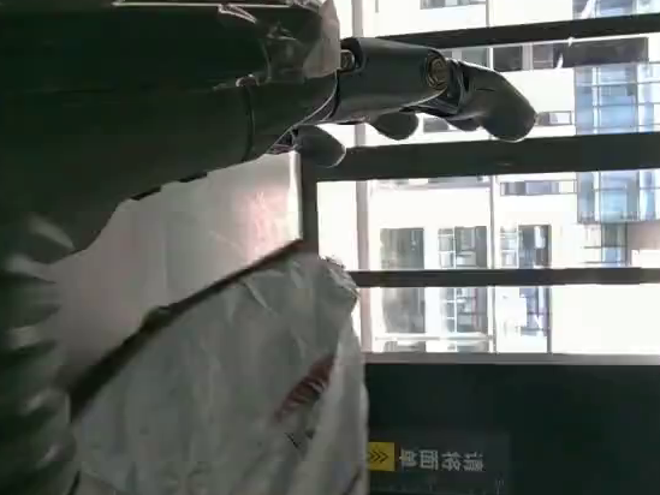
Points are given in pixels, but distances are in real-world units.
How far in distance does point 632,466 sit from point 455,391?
12.9 centimetres

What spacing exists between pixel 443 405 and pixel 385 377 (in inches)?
1.84

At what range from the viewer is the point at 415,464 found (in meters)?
0.37

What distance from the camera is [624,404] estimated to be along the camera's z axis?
32.0cm

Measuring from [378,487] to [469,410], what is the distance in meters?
0.09

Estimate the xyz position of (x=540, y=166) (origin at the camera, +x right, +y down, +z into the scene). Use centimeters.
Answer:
(74.8, -29.0, 173.8)

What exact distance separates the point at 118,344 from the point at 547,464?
13.61 inches

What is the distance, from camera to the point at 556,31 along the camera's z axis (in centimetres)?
169.0

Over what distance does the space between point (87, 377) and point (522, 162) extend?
1.66 metres

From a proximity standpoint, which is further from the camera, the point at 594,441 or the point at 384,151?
the point at 384,151

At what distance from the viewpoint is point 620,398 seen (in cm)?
32.1

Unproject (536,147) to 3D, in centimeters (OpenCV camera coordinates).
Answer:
(73.5, -35.9, 173.9)

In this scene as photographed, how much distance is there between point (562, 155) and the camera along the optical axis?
1.71 metres

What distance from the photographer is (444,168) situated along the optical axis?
186.9 centimetres

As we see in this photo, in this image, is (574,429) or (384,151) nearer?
(574,429)

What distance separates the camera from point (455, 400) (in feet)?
1.18

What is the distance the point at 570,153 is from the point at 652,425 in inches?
62.38

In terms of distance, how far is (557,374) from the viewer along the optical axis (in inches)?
13.25

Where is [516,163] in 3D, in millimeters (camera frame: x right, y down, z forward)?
(671, -301, 1770)

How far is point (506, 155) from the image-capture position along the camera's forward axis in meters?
1.78
